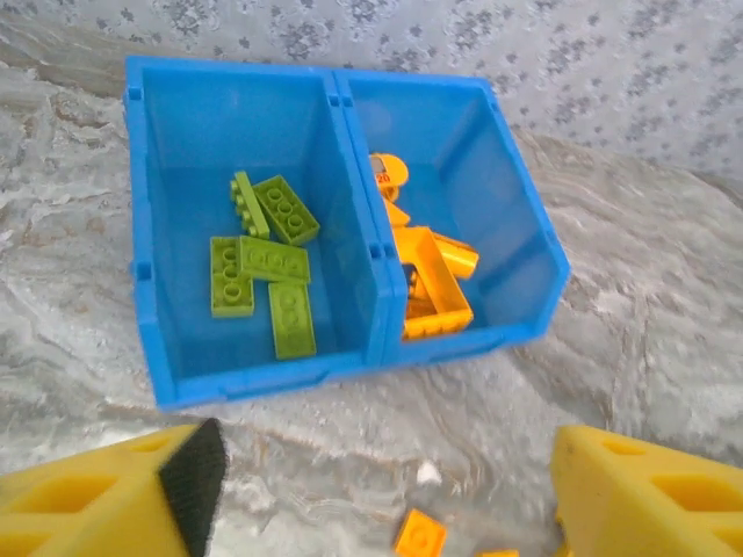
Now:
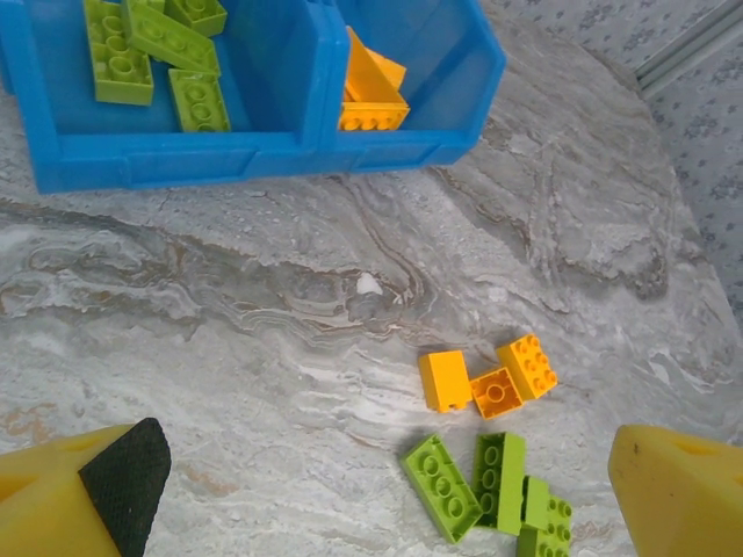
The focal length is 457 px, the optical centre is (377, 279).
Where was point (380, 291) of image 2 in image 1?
[439, 479]
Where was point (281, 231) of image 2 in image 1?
[351, 422]
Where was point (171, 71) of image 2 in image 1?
[270, 285]
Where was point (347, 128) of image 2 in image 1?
[412, 335]
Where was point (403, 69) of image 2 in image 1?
[475, 258]
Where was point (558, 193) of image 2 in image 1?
[652, 354]
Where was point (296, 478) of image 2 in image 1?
out of view
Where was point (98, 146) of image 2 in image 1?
[203, 386]
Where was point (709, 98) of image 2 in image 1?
out of view
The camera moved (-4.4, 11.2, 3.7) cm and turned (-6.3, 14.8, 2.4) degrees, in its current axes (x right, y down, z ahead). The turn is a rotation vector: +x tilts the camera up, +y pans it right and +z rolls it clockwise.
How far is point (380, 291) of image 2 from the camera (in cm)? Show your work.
Match in image 1: (439, 479)
Lens distortion: small
With the camera's turn undone = (439, 479) rotated by (6.3, -14.8, -2.4) degrees = (327, 421)
Parallax in y = 421 - 291 = 130 px
Pixels from centre = 421 - 279 = 142 px
Depth = (focal length * move down - pixels from centre * move ahead) / parallax = (457 * 11.2 - 142 * 3.7) / 130 = (5118.4 - 525.4) / 130 = 4593 / 130 = 35.3 cm
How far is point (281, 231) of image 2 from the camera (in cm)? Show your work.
Match in image 1: (351, 422)
Lens distortion: small
With the camera's turn undone = (351, 422) rotated by (6.3, -14.8, -2.4) degrees = (236, 377)
Parallax in y = 377 - 231 = 146 px
Pixels from centre = 377 - 279 = 98 px
Depth = (focal length * move down - pixels from centre * move ahead) / parallax = (457 * 11.2 - 98 * 3.7) / 146 = (5118.4 - 362.6) / 146 = 4755.8 / 146 = 32.6 cm
